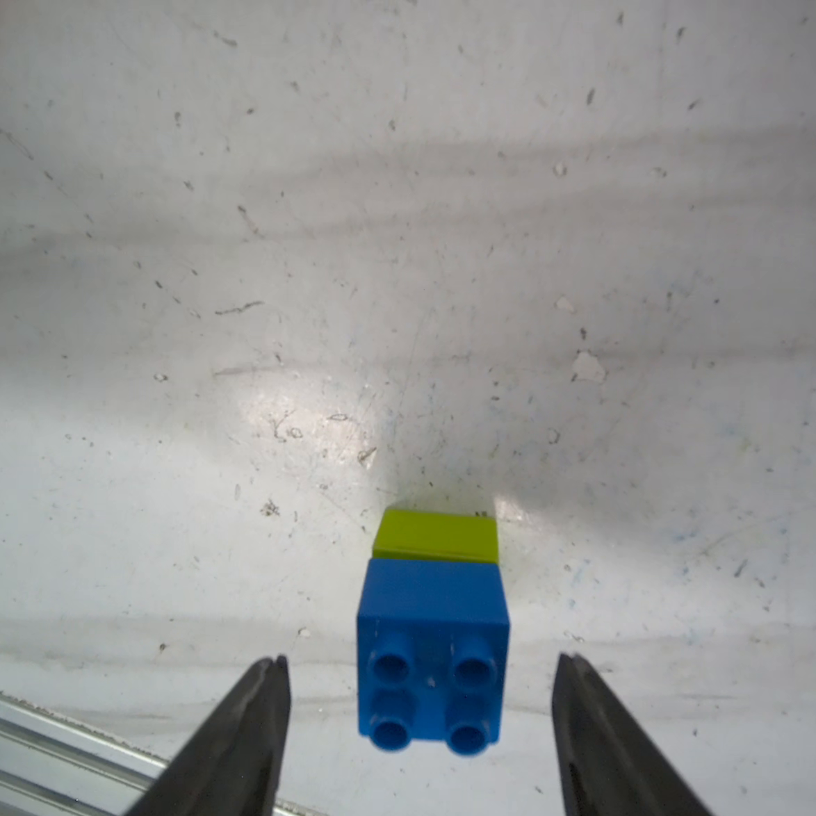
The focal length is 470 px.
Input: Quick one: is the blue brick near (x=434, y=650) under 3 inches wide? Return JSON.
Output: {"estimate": true}
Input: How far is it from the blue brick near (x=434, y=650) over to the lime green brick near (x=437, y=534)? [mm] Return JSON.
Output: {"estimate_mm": 31}
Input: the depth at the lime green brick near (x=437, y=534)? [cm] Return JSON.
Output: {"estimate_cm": 12.2}
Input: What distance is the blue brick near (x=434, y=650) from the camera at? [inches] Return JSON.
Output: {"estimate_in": 3.8}
